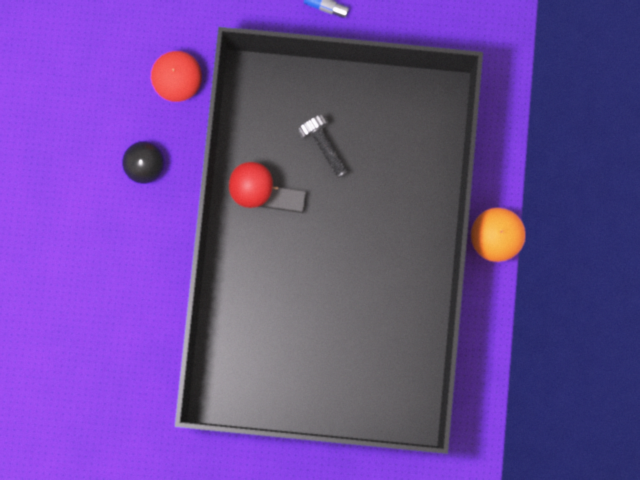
Judging from the image, how far is the battery at (329, 7) from point (395, 296) in m? Leave out the unit.
0.47
camera to the bolt at (323, 142) distance pls
[m] Leave out the unit.
2.22
The block at (286, 200) — depth in m? Leave out the unit.
2.22
depth from camera for the ball at (143, 162)
[m] Leave out the unit.
2.18
Quick one: depth of the battery at (329, 7) in m? Leave out the unit.
2.26
From the camera, how far is point (448, 57) in m? Leave out the unit.
2.18
How far is point (168, 102) from where the picture was taken in m? Leave out the unit.
2.26
